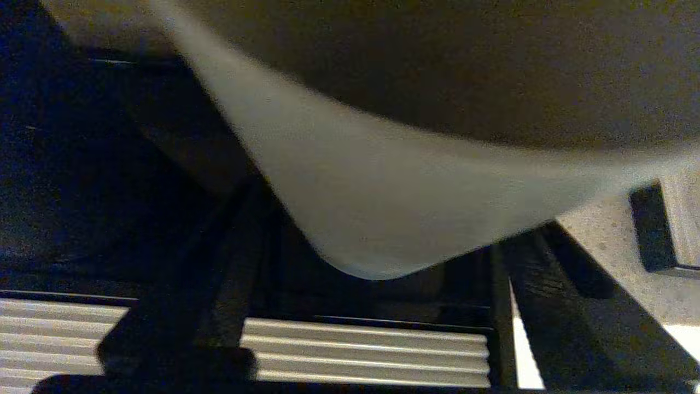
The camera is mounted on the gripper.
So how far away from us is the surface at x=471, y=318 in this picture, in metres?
That's 0.134 metres.
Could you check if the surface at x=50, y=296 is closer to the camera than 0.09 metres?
no
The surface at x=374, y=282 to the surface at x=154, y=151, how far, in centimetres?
It comes to 10.0 centimetres.
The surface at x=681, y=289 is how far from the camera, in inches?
That's 8.3 inches.
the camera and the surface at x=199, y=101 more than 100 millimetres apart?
yes
